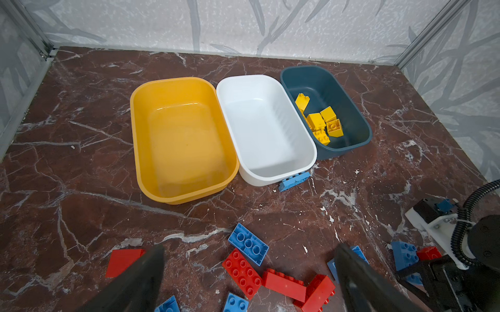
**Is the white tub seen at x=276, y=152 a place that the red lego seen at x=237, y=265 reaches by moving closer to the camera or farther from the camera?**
Farther

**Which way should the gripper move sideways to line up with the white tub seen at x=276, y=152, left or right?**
Right

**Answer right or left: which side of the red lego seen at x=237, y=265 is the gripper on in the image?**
Right

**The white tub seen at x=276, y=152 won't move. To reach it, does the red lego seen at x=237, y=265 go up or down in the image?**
Up

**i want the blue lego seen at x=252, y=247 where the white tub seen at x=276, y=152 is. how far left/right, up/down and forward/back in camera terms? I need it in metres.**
Right: 0.06 m, then up: 0.15 m, then forward: 0.11 m

